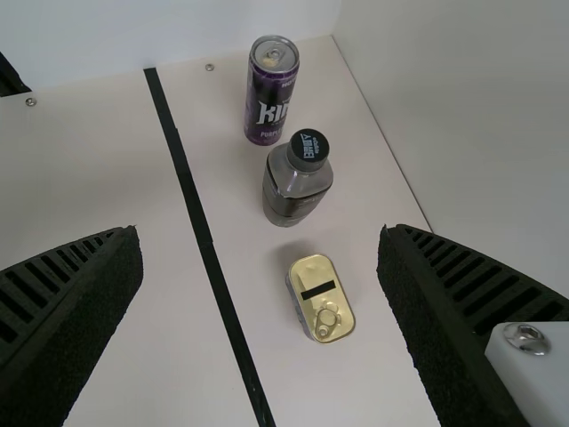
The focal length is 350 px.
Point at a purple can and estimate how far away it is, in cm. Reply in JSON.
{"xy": [273, 57], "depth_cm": 38.4}
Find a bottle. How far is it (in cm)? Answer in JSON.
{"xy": [299, 177], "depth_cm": 35.4}
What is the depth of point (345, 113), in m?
0.560
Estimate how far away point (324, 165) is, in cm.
36.8
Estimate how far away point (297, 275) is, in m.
0.412
